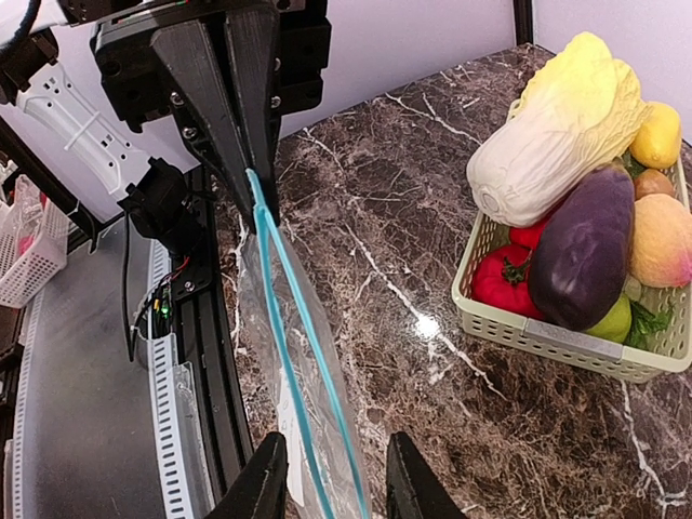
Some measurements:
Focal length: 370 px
camera depth of the spot at pixel (462,452):
0.277m
viewer distance to the spot at pixel (84,355):
0.481m
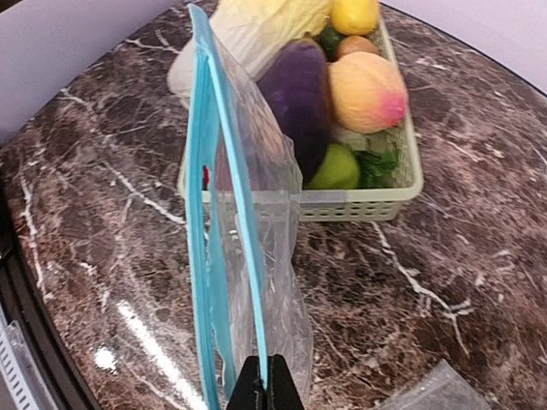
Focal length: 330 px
camera depth of the spot at pixel (163,329):
0.312m
viewer distance to the spot at pixel (443,353):
0.264m
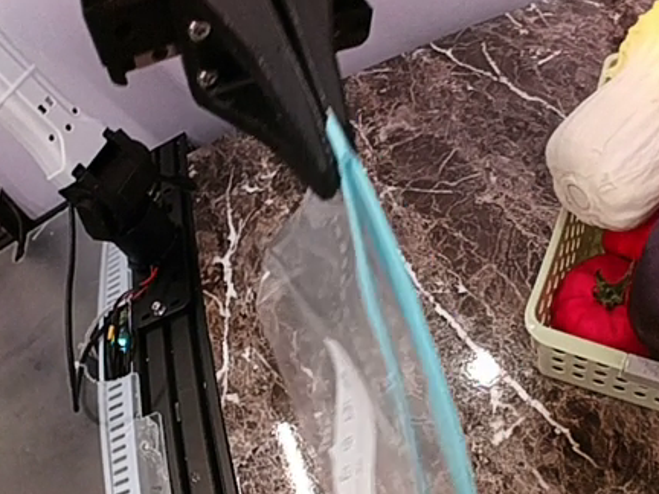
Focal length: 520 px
camera depth of the spot at pixel (429,127):
0.538m
viewer distance to the spot at pixel (604,55):
0.523m
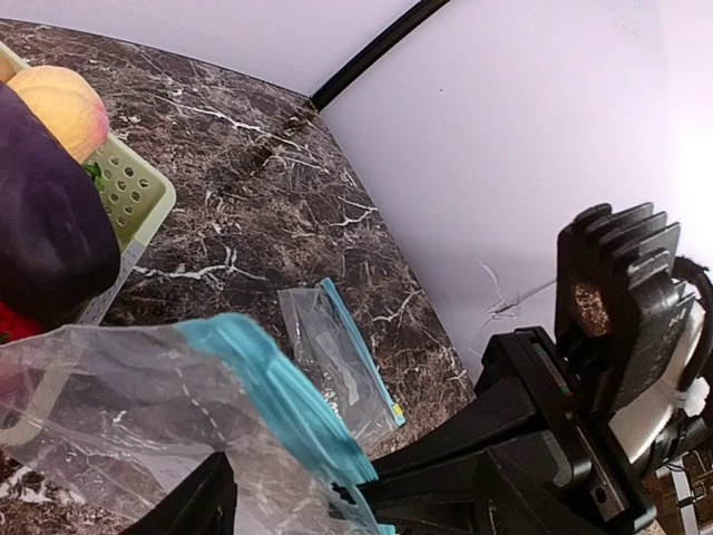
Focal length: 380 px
camera depth of the spot at pixel (491,17):
0.613m
viewer distance to the spot at pixel (482,145):
0.667m
